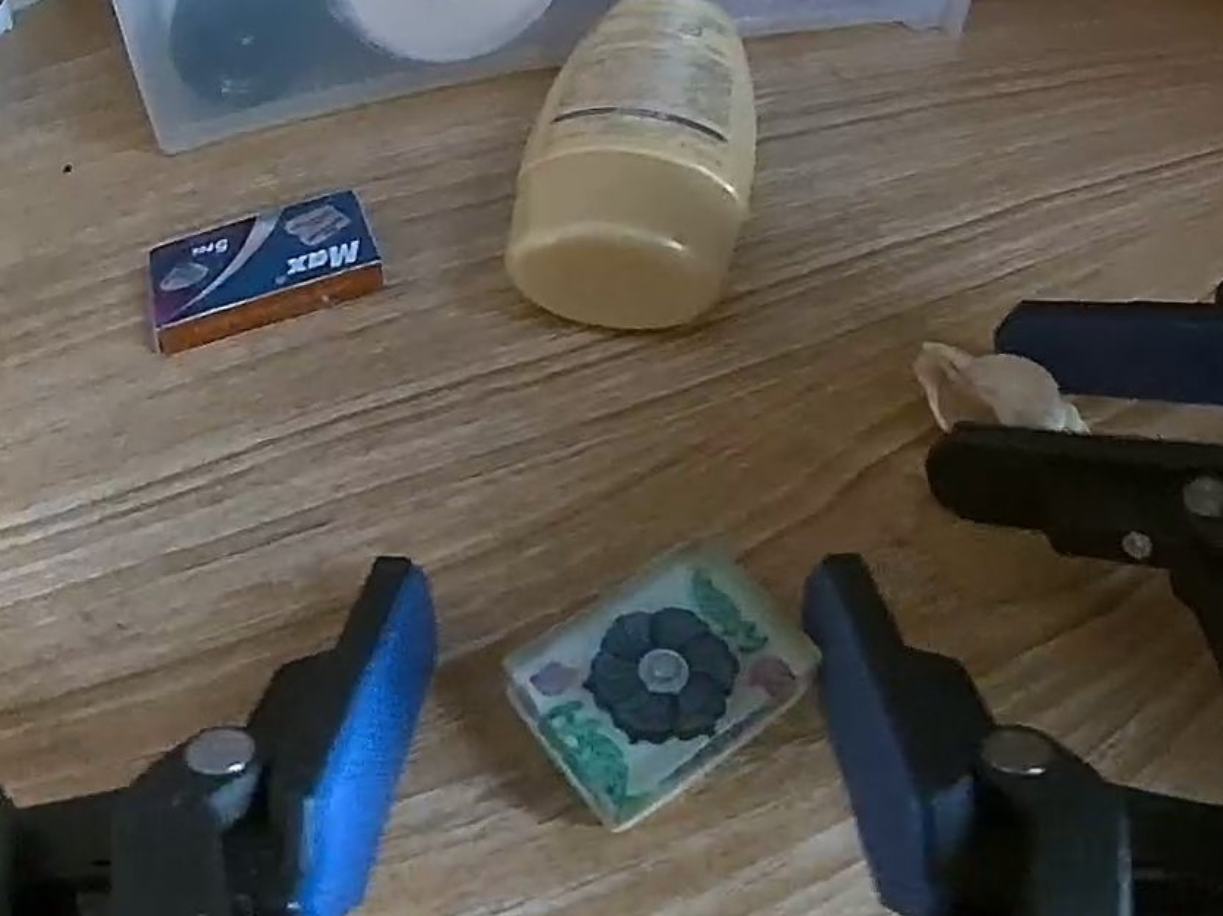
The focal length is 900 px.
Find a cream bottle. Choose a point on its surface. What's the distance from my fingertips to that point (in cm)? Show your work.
Where the fingertips would meet: at (618, 586), depth ≈ 13.1 cm
Cream bottle: at (639, 159), depth ≈ 16.8 cm
Forward = object depth − fingertip depth = 16.8 − 13.1 = 3.7 cm
Right of the fingertips ≈ 0.4 cm
Down from the fingertips ≈ -7.1 cm
Total distance = √(forward² + right² + down²) = √(3.7² + 0.4² + (-7.1)²) = 8.0 cm
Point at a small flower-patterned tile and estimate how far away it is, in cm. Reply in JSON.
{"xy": [661, 683], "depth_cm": 10.9}
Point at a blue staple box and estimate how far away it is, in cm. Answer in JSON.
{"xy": [267, 272], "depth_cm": 16.8}
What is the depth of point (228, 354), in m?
0.163
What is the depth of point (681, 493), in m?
0.147
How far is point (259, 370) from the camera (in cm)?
16.0
